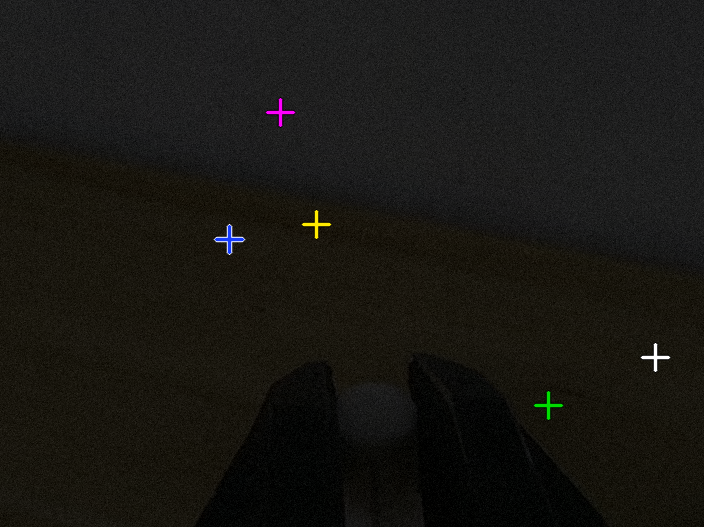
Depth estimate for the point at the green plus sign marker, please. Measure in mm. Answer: 142
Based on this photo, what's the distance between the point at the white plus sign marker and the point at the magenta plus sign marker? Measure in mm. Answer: 108
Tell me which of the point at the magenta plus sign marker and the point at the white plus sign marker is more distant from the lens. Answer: point at the magenta plus sign marker
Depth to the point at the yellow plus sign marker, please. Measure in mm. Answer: 173
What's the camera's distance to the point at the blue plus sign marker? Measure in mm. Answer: 168
